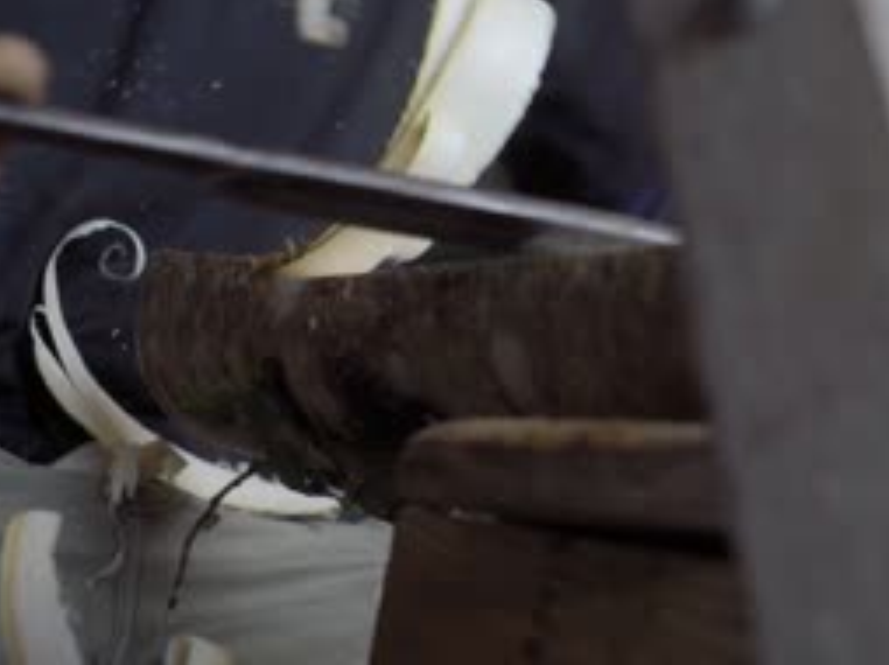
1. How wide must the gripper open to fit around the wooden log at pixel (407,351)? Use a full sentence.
The real-world width of the wooden log at pixel (407,351) is close to 0.09 m.
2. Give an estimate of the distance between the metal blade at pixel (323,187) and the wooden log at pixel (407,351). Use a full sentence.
distance from the metal blade at pixel (323,187) to the wooden log at pixel (407,351) is roughly 0.12 m
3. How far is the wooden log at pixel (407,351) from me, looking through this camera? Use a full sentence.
The camera is separated from the wooden log at pixel (407,351) by 1.26 m.
